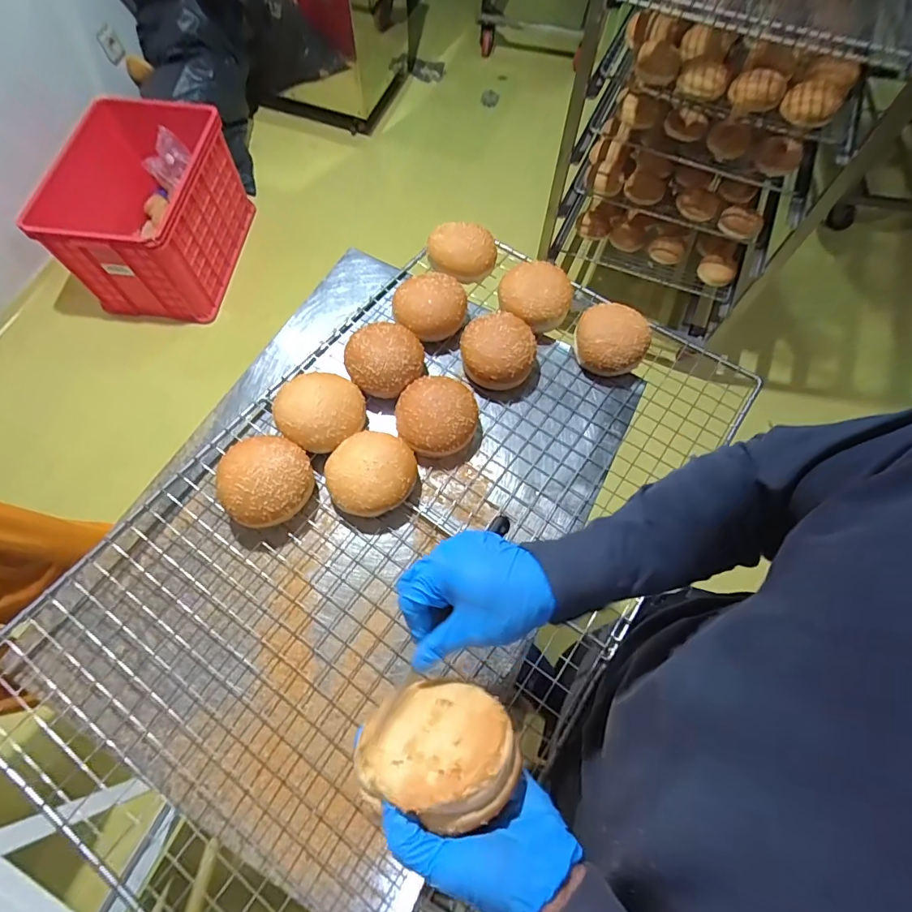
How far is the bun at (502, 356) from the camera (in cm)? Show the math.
Edge pixels: (499, 310), (499, 392)
True span ~ 11.2 cm
Span in pixels = 392 - 310 = 82 px
Focal length ~ 480 px
Depth = focal length * true span / span in pixels = 480 * 11.2 / 82 = 65.6 cm
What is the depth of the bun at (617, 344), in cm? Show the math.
Edge pixels: (573, 341), (651, 341)
True span ~ 10.8 cm
Span in pixels = 651 - 573 = 78 px
Depth = focal length * true span / span in pixels = 480 * 10.8 / 78 = 66.5 cm
